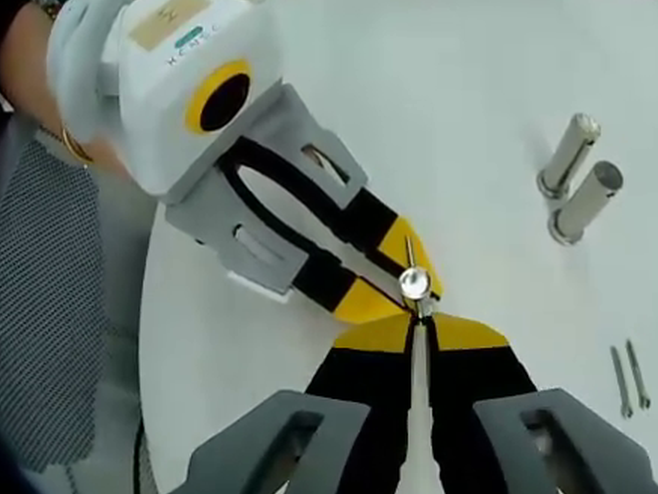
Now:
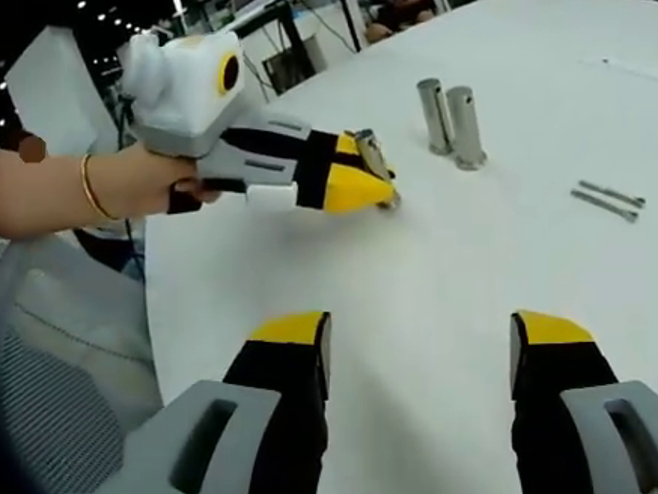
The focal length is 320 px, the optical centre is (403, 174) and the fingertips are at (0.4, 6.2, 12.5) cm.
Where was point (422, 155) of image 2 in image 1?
[526, 178]
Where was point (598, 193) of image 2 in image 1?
[629, 366]
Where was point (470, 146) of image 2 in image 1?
[575, 220]
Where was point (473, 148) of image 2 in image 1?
[577, 223]
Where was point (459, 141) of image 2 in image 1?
[570, 204]
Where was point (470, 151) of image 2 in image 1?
[572, 223]
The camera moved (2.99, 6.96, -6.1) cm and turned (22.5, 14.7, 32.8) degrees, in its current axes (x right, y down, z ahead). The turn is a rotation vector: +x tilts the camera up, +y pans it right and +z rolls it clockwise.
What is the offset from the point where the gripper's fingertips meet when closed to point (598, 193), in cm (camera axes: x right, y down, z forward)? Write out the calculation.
Match in image 1: (629, 366)
Lens distortion: large, but it has little effect on this depth
Corrected for the turn = (629, 366) rotated by (-22.5, -14.7, -32.8) degrees = (665, 359)
Shift in y = 359 - 193 = 166 px
Pixels from centre = 359 - 174 = 185 px
Depth = (focal length · move down - pixels from centre · move ahead) / shift = (320 · 6.96 - 185 · (-6.1)) / 166 = (2227.2 - (-1128.5)) / 166 = 3355.7 / 166 = 20.2 cm
Right of the camera ≈ 14.2 cm
Down from the camera ≈ 1.4 cm
Offset = (right, down, depth) - fingertips = (14.2, 1.4, 20.2) - (0.4, 6.2, 12.5) = (13.8, -4.8, 7.7) cm
Between the fingers? no
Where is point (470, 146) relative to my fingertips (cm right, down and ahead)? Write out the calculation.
Match in image 1: (575, 220)
Lens distortion: large, but it has little effect on this depth
Corrected for the turn = (575, 220) rotated by (-22.5, -14.7, -32.8) degrees = (524, 262)
Shift in y = 262 - 146 = 116 px
Pixels from centre = 262 - 174 = 88 px
Depth = (focal length · move down - pixels from centre · move ahead) / shift = (320 · 6.96 - 88 · (-6.1)) / 116 = (2227.2 - (-536.8)) / 116 = 2764 / 116 = 23.8 cm
Right of the camera = (x - centre x) · depth / focal length = (470 - 403) · 23.8 / 320 = 5.0 cm
Down from the camera = (y - centre y) · depth / focal length = (146 - 174) · 23.8 / 320 = -2.1 cm
Offset = (right, down, depth) - fingertips = (5.0, -2.1, 23.8) - (0.4, 6.2, 12.5) = (4.6, -8.3, 11.3) cm
Between the fingers? no
